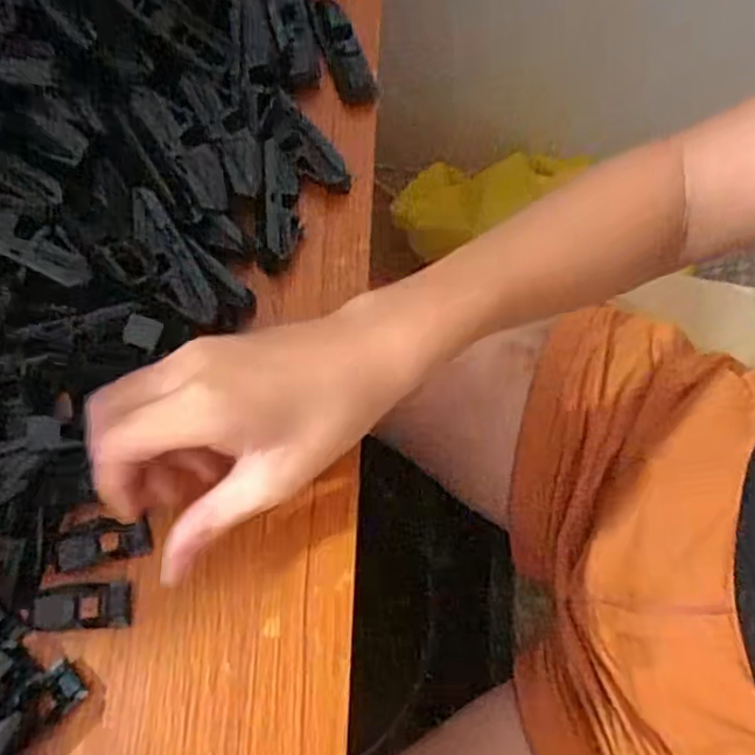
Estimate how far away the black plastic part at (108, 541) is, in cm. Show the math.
Endpoints: (51, 554), (151, 529)
True size ≈ 4.5 cm
Apparent size = √((151 - 51)² + (554 - 529)²) = 103 px
Focal length ≈ 710 px
Distance from the camera = focal length · true size / apparent size = 710 · 4.5 / 103 = 31.0 cm
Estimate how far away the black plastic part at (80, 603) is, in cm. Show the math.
Endpoints: (30, 609), (132, 603)
True size ≈ 4.3 cm
Apparent size = √((132 - 30)² + (609 - 603)²) = 102 px
Distance from the camera = focal length · true size / apparent size = 710 · 4.3 / 102 = 29.9 cm
